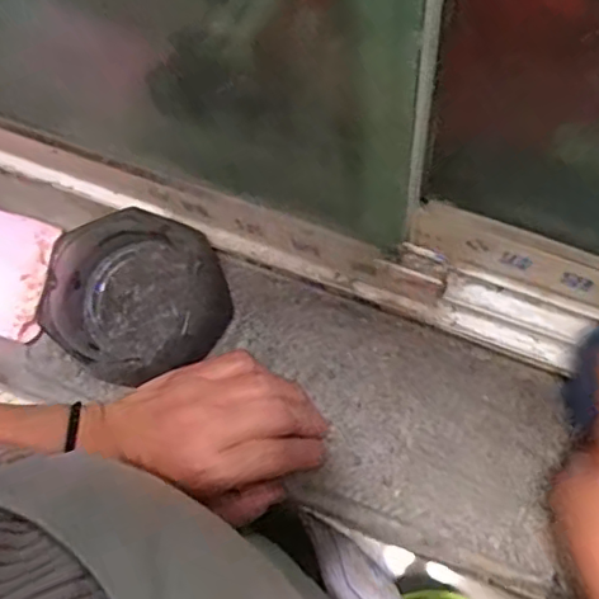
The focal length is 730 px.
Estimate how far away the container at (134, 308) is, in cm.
46.3
